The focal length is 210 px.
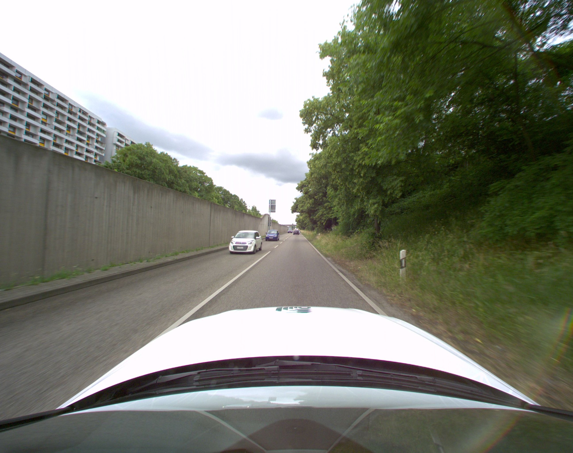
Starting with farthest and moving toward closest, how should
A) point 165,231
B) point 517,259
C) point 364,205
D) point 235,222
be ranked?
1. point 235,222
2. point 165,231
3. point 364,205
4. point 517,259

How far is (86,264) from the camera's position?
6.52m

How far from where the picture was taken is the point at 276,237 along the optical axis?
29.3 m

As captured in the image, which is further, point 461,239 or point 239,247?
point 239,247

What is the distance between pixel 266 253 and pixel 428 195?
12073 millimetres

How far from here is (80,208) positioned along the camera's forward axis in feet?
20.7

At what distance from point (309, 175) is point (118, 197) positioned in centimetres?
802

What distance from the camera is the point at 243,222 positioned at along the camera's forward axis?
2523 centimetres

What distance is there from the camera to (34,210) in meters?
5.20

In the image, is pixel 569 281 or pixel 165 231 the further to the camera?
pixel 165 231

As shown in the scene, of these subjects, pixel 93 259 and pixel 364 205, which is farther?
pixel 364 205

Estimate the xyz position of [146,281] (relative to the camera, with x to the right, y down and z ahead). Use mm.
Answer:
(-4029, 1558, 6016)

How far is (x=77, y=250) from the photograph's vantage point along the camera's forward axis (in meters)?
6.27

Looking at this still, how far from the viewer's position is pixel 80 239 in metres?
6.35

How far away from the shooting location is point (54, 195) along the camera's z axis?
5.68 meters

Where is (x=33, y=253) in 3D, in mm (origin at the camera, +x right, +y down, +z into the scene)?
(-6263, 672, 5227)

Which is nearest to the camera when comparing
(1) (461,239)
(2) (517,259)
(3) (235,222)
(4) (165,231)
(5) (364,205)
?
(2) (517,259)

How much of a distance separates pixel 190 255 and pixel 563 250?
12.3 metres

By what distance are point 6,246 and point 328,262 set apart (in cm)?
974

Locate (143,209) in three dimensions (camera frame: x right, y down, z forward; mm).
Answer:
(-6122, -644, 8928)

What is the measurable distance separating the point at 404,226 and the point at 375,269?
6258mm

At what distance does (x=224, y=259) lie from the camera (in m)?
10.7

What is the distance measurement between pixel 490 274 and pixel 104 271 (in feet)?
31.4
